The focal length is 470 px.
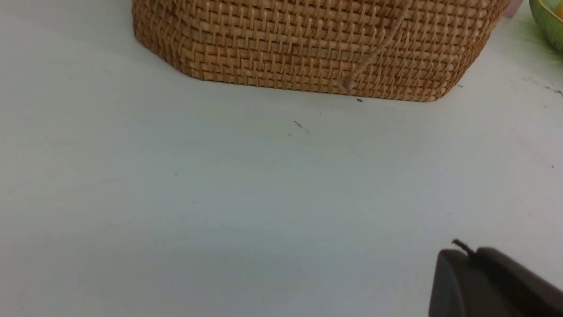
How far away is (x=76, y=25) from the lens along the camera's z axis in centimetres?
32.6

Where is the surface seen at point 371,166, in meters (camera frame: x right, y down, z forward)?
(0.058, 0.005, 0.306)

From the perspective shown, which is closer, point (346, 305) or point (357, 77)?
point (346, 305)

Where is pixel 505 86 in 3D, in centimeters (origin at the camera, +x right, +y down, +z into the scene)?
(20.9, -6.7, 44.5)

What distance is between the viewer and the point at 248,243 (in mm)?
235

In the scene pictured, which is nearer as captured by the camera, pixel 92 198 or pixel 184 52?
pixel 92 198

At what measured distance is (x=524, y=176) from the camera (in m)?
0.35

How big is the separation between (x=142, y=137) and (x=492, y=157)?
0.25 m

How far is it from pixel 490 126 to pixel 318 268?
0.739 ft

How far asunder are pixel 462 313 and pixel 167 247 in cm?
16.1

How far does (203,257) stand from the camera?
0.22 meters

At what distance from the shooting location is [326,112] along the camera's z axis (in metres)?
0.33

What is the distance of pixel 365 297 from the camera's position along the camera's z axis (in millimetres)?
232

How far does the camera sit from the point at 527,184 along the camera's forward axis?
340 mm

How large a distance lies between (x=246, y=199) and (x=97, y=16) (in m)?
0.19

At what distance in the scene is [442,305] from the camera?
10.7 cm

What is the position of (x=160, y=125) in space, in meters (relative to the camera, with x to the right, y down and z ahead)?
(-0.071, -0.019, 0.278)

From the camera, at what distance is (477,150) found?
35.4 centimetres

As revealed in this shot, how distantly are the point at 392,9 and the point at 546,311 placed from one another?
0.24 metres

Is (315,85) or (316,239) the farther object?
(315,85)

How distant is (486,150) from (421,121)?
0.05 meters
